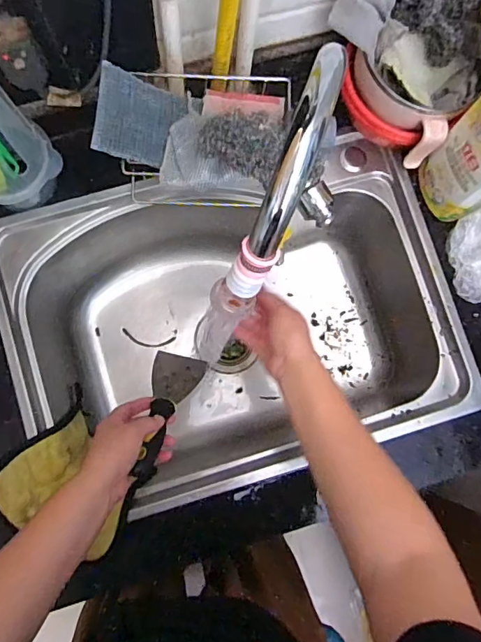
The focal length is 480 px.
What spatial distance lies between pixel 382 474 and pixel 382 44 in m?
0.486

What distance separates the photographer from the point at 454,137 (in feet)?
1.917

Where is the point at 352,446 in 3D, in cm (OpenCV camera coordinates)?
(9.9, 11.2, 43.1)

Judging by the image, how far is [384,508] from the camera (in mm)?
397

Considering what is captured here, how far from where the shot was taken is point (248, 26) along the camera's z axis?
22.11 inches

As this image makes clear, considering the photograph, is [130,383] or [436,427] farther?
[130,383]

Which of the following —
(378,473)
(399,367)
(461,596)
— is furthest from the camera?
(399,367)

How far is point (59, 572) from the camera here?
0.399 metres

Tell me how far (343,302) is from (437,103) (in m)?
0.335

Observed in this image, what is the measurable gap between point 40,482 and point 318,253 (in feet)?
1.827

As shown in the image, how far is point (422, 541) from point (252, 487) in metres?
0.267

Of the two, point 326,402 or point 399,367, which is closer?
point 326,402

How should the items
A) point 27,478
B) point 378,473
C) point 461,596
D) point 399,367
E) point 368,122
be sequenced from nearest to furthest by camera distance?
point 461,596, point 378,473, point 27,478, point 368,122, point 399,367

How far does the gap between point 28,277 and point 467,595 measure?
23.09 inches

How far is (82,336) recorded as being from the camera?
766 millimetres

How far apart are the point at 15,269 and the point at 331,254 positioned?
500 mm

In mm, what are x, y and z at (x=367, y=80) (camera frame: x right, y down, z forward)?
(155, -294, 602)

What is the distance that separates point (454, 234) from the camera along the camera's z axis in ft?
2.162

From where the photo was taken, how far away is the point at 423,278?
0.668 metres

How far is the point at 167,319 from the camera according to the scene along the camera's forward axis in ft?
2.715

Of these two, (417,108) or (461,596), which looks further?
(417,108)

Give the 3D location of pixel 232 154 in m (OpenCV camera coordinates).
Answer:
(-0.008, -0.164, 0.482)

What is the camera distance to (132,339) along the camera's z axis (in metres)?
0.820
